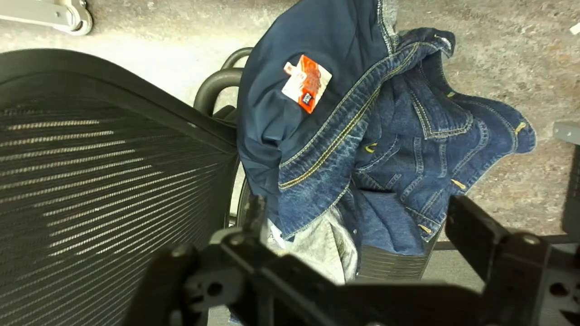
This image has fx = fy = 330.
**The cloth at pixel (316, 136) and point (513, 195): how much farther off is the second one, in cm?**
About 71.5cm.

**How far away does point (273, 198) sit from the point where this was shot, in cm?**
About 47.8cm.

**Say the depth of point (528, 257). Measure in cm.**
About 10.2cm.

**Quick one: how much further out is point (298, 122) than point (204, 281), in cm?**
About 21.6cm.

**Compute the depth of point (530, 203) in camera coordinates. Measure in cm.**
About 106.1cm.

**From the viewpoint of this shot, is point (244, 115) under 64cm away?**
Yes.

